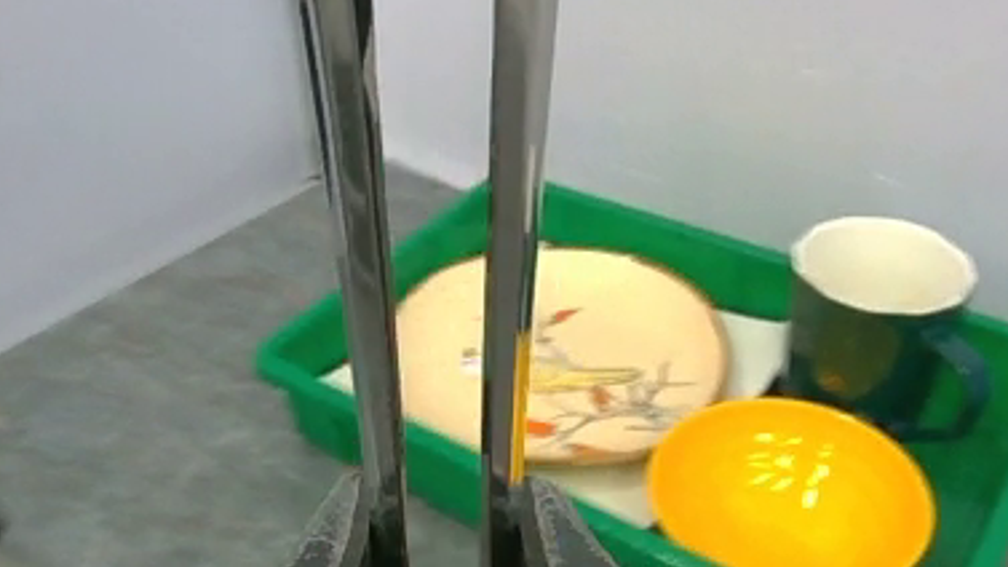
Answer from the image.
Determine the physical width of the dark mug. 3.0 inches.
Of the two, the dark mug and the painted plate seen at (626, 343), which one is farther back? The painted plate.
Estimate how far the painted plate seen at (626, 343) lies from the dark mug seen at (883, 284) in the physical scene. 5.9 inches.
